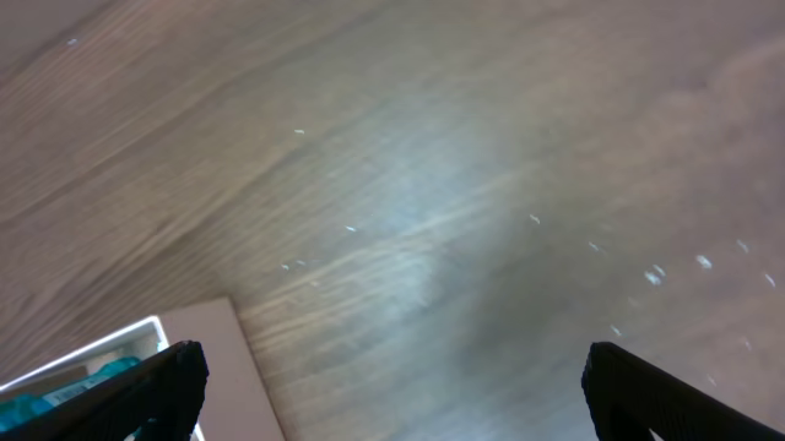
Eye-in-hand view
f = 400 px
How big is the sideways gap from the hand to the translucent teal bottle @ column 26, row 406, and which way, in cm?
left by 27.4 cm

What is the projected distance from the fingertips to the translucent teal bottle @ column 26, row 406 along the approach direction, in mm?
roughly 139 mm

